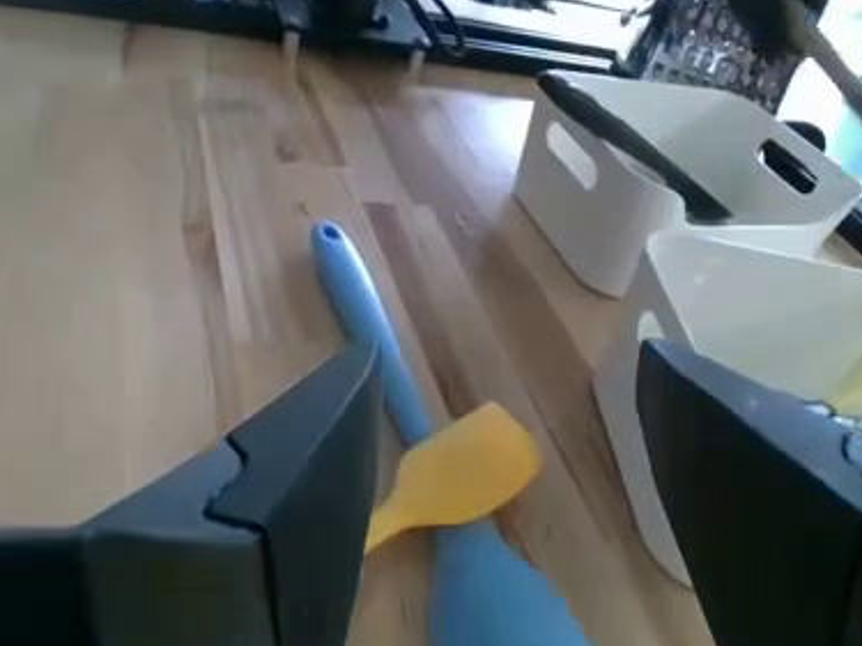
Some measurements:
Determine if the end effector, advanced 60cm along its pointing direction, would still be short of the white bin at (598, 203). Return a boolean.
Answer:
False
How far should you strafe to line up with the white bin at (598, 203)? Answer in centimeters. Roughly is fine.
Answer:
Roughly 7cm right for the white bin at (598, 203).
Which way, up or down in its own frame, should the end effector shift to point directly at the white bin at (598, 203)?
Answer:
Move down.
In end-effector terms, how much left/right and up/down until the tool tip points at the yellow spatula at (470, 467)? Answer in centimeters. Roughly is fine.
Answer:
You'd go 0cm left and 13cm down.
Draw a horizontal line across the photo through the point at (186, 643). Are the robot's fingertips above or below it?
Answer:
The robot's fingertips appear above the point at (186, 643) in the photo.
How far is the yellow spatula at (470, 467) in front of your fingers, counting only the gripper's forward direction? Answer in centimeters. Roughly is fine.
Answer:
Roughly 14cm.
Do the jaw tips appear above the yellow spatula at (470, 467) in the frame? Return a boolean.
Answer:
True.
